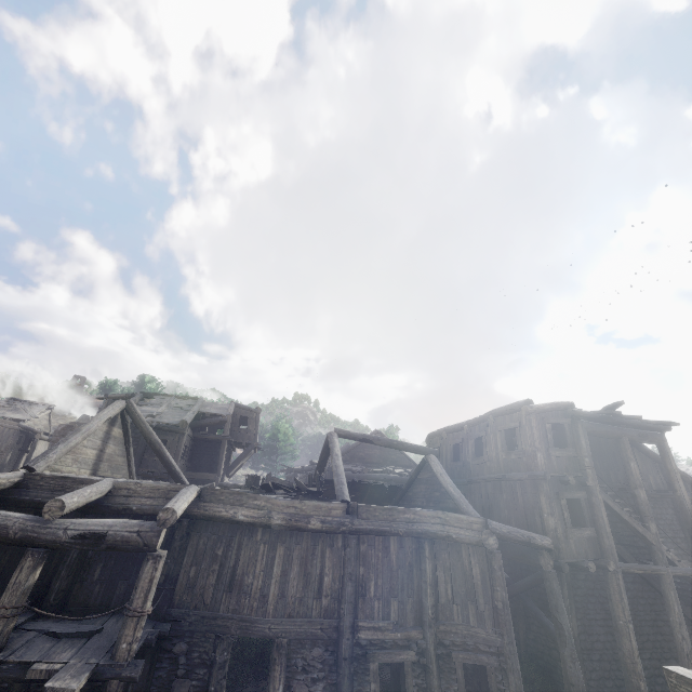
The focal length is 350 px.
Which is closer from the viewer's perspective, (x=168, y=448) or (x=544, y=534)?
(x=544, y=534)

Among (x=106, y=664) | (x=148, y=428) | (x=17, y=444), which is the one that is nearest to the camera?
(x=106, y=664)

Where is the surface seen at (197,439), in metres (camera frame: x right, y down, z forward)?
(-11.22, 7.06, 26.11)

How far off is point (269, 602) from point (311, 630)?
1.32 m

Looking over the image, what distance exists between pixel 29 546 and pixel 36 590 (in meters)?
2.50

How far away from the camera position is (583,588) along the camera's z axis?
1382cm

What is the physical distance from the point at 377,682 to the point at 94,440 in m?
12.3

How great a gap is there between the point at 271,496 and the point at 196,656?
3.92 m

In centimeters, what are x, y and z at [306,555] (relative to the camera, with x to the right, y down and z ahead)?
(-113, 601, 995)

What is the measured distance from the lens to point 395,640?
9547mm

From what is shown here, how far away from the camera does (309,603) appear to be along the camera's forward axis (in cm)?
945

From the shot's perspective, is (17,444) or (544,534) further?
(17,444)

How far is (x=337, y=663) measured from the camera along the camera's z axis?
897 centimetres

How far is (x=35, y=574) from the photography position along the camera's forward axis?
689cm

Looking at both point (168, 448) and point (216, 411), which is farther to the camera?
point (216, 411)

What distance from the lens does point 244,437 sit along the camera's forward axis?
28.3 m

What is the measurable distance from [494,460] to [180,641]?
1316 centimetres

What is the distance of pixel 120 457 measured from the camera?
15.7 m

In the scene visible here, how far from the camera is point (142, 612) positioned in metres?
6.91

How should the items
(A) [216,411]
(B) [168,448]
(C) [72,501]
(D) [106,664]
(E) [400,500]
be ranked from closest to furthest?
(D) [106,664], (C) [72,501], (E) [400,500], (B) [168,448], (A) [216,411]

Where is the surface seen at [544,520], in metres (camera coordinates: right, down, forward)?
(7.17, 6.31, 12.50)

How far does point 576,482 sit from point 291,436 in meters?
37.3

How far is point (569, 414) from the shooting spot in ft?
47.3
